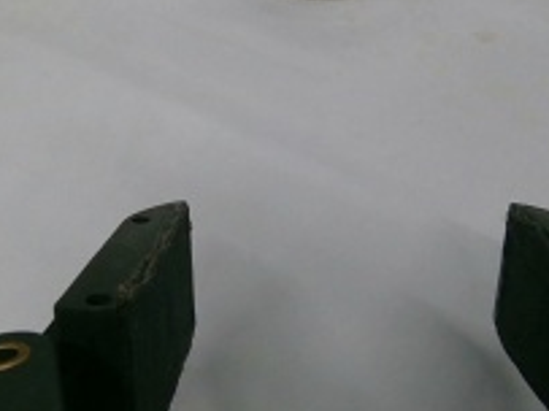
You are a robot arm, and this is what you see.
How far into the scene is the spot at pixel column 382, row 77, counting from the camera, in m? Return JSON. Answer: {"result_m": 0.154}
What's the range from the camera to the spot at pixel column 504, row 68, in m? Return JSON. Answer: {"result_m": 0.154}
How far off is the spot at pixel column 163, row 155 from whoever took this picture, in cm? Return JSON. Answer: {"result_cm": 14.3}
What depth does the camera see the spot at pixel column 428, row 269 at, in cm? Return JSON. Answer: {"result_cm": 12.2}
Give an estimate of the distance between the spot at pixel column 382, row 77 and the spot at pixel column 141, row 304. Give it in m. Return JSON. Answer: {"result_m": 0.106}
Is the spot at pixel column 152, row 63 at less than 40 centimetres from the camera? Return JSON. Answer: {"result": true}
